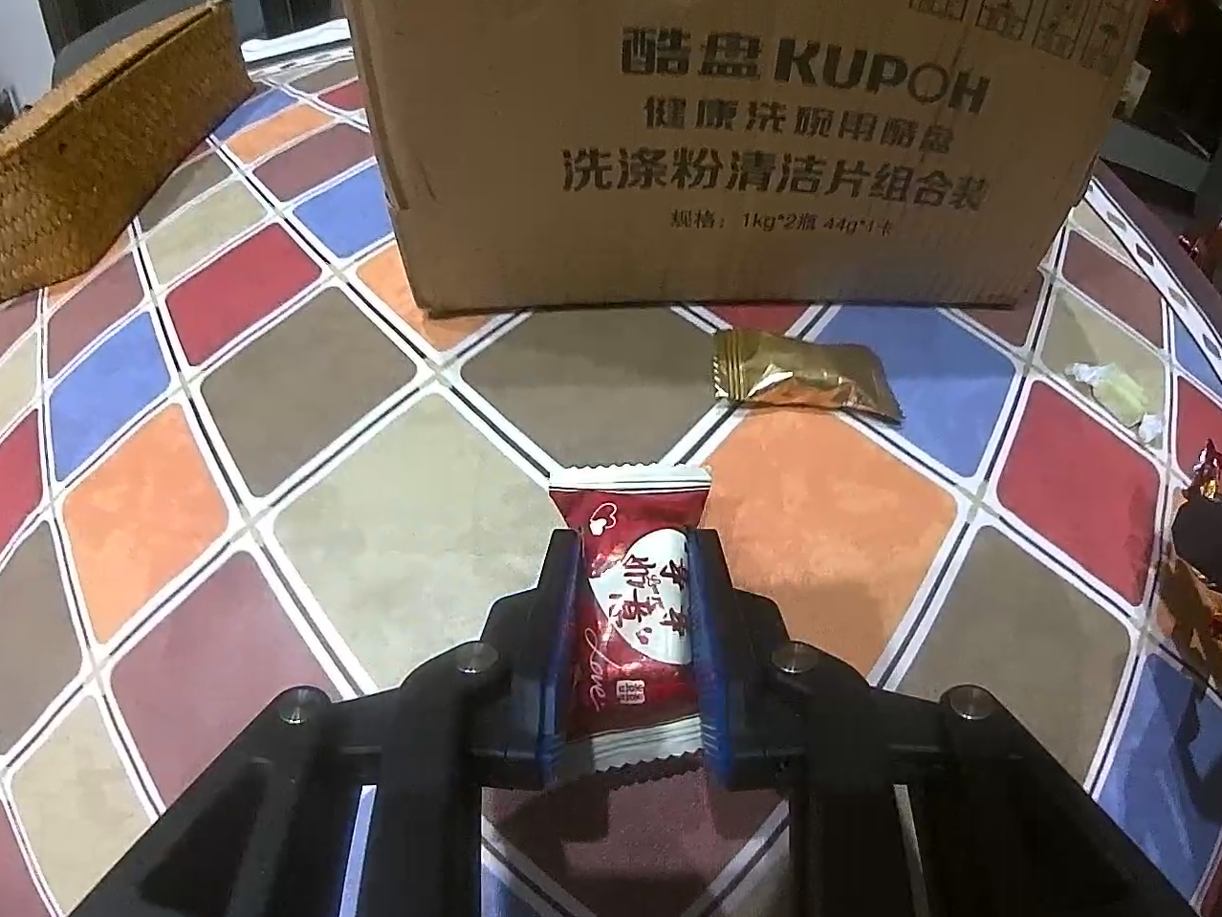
Q1. In a left-right mirrored copy of this photo, which side shows the gold packet at (x=798, y=376), left or right?
A1. left

Q2. Pulling the tiled cloth at (x=277, y=409) to centre it in the picture: is the leading edge its right or left side?
A2. right

Q3. Which way should the gold packet at (x=798, y=376) be pushed to move it toward the middle of the photo, right or left?
A3. left

Q4. Does dragging the tiled cloth at (x=277, y=409) rightward take it away from the middle of the image?
A4. no

Q5. Suppose the lens is sharp at the distance of the red packet at (x=636, y=610). Is the gold packet at (x=798, y=376) blurry from being behind the focus or in front of the focus?
A5. behind the focus

